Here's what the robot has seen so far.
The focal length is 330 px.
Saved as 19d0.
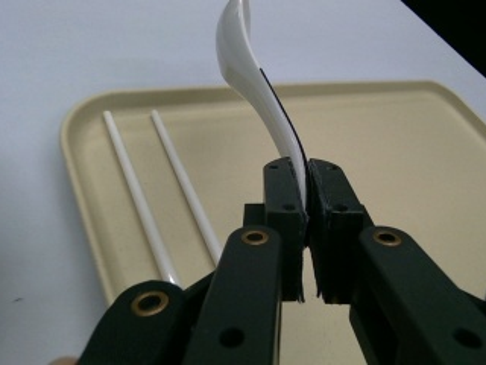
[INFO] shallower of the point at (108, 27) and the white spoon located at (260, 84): white spoon located at (260, 84)
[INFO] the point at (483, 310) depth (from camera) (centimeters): 5.7
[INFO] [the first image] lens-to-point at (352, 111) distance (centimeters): 26.8
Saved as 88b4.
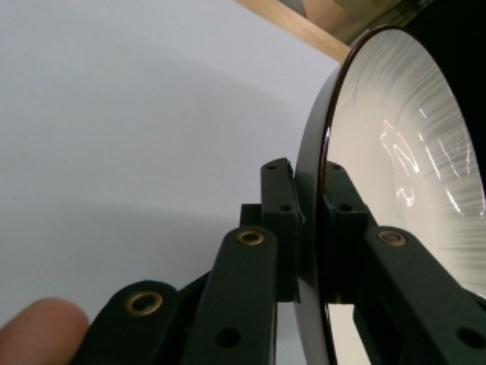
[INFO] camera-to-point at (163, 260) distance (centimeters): 18.8
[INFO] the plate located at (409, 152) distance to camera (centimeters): 18.5
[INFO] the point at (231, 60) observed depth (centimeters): 30.3
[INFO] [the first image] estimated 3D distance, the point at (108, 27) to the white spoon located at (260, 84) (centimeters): 16.6
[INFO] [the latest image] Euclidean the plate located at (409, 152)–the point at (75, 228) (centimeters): 18.4
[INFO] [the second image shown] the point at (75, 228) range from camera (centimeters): 16.8
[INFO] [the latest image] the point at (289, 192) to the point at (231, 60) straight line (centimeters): 24.4
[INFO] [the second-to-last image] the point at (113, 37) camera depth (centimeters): 22.4
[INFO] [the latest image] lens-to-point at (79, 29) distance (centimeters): 21.9
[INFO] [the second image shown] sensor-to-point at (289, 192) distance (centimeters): 8.9
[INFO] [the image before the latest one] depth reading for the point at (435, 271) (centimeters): 6.0
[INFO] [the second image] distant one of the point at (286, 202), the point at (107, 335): point at (286, 202)
